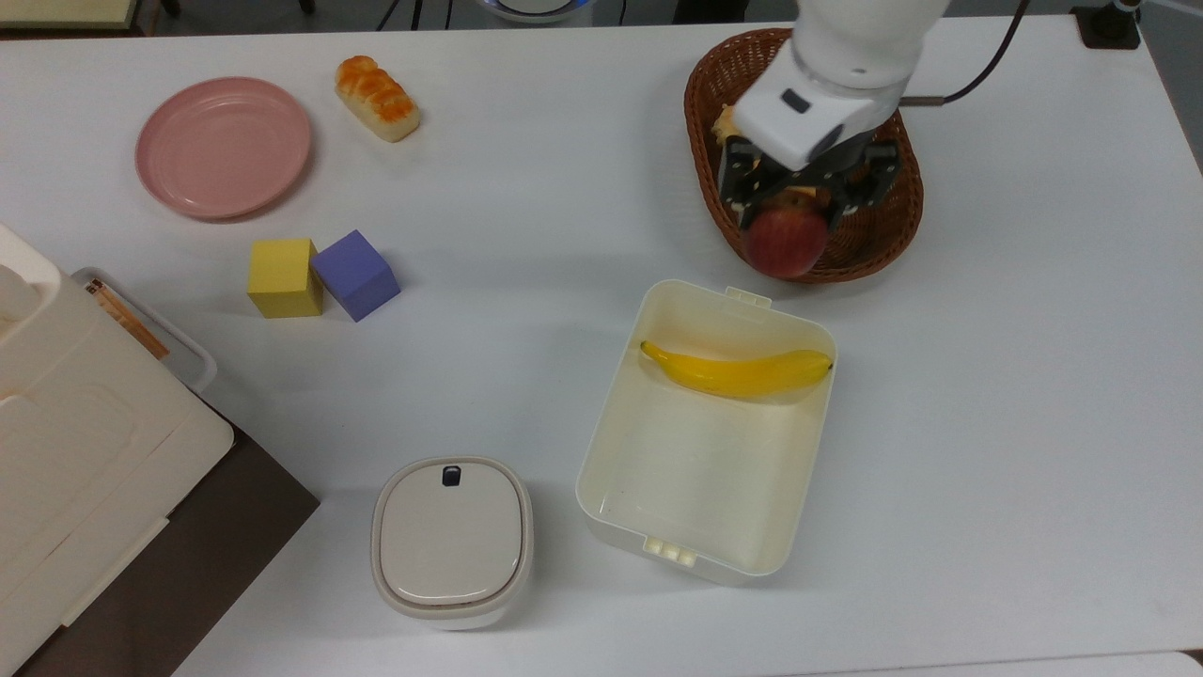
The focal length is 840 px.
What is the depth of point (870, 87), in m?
0.558
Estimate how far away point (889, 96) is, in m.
0.573
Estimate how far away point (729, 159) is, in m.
0.688
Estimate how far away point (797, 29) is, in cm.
57.1
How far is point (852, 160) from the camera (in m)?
0.645
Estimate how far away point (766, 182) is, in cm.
71.4
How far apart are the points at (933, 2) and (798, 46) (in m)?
0.097
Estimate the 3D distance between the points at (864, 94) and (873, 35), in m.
0.052
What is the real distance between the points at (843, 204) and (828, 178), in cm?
5.3
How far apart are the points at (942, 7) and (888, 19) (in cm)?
3.9
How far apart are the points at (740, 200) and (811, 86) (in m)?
0.176
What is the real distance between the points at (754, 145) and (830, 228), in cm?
13.0
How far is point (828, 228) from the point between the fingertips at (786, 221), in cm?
3.9
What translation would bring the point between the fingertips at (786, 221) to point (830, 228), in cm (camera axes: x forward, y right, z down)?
-1.0, 3.8, 0.8
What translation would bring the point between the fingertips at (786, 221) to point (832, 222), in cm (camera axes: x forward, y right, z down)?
-2.0, 3.7, 0.4
